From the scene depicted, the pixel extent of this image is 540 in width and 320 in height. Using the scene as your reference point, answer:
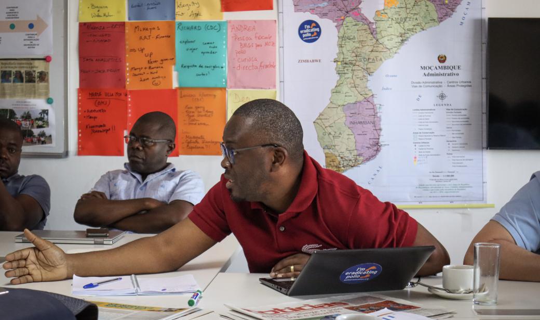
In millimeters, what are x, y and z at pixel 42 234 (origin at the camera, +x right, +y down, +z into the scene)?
(-1011, 331, 2543)

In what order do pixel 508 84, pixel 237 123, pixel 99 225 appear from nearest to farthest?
pixel 237 123 < pixel 99 225 < pixel 508 84

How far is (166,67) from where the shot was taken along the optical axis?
3.69 meters

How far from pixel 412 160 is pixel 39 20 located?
2.57 metres

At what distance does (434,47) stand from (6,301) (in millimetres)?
3145

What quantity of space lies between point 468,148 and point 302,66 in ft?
3.80

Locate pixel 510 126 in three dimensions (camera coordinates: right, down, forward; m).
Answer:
(1.47, -0.20, 3.50)

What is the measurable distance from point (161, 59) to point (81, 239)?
160 centimetres

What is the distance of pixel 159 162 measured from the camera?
321 cm

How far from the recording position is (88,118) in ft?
12.2

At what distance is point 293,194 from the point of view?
1.87 metres

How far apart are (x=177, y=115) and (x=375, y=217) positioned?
2.18 m

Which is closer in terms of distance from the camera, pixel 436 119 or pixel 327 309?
pixel 327 309

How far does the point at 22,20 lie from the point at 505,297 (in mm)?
3426

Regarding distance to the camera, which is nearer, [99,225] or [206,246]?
[206,246]

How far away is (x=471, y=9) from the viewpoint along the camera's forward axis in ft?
11.6

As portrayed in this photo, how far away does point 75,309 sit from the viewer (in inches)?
40.1

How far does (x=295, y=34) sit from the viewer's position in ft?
11.9

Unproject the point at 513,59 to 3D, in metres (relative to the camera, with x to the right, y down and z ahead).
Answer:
(1.49, -0.61, 3.49)

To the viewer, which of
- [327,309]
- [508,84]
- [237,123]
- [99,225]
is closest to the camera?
[327,309]

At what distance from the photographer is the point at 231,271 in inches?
149

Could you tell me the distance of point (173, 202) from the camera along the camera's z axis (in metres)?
2.93

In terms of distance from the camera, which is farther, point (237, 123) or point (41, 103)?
point (41, 103)
